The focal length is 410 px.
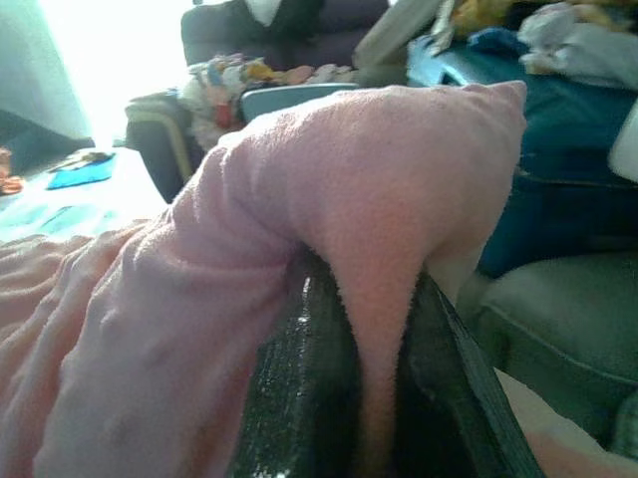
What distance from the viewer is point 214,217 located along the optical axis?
0.102 m

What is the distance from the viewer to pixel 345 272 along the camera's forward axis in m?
0.066

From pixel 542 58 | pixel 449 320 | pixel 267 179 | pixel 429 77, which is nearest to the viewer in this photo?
pixel 449 320

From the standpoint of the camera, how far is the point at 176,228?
0.361 ft

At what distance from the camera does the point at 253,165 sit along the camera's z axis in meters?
0.090

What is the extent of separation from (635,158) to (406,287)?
588mm

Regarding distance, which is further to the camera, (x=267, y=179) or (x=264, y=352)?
(x=267, y=179)

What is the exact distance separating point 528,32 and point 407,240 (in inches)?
31.59

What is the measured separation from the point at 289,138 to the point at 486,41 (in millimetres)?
877

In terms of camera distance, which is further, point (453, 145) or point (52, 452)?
point (52, 452)

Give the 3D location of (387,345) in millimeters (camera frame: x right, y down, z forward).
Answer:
(10, 16, 61)

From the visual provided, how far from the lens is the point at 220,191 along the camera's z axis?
10.2 centimetres

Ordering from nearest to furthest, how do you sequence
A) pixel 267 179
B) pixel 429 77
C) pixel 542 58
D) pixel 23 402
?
pixel 267 179
pixel 23 402
pixel 542 58
pixel 429 77

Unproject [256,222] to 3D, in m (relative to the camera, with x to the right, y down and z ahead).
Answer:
(-0.014, -0.004, 0.094)

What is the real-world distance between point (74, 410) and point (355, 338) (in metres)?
0.080

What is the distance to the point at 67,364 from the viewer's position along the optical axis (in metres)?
0.110

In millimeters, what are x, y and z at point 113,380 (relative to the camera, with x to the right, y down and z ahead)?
(-49, 34, 97)

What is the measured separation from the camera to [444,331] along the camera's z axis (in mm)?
59

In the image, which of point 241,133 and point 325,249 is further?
point 241,133

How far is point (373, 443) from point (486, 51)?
36.41 inches

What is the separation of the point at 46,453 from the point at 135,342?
3.6 centimetres

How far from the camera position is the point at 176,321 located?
9.7cm

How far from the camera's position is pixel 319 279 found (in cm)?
6.9
